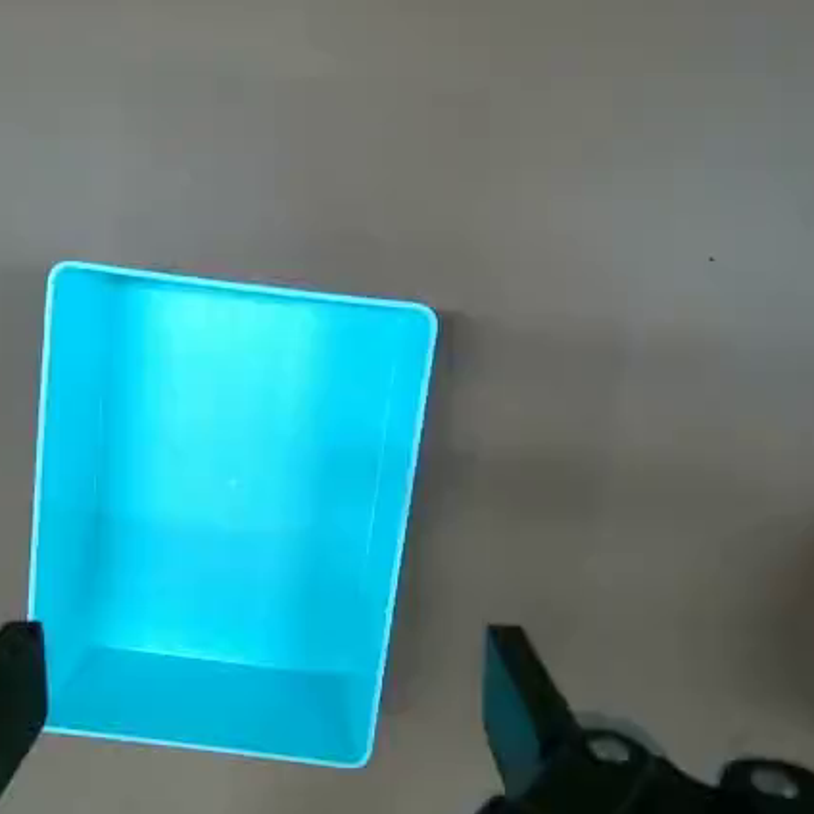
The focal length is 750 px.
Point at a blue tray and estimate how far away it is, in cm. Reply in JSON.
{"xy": [225, 450], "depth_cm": 57.3}
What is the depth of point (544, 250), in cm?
54.5
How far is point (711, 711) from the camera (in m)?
0.606
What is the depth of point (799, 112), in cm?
52.5
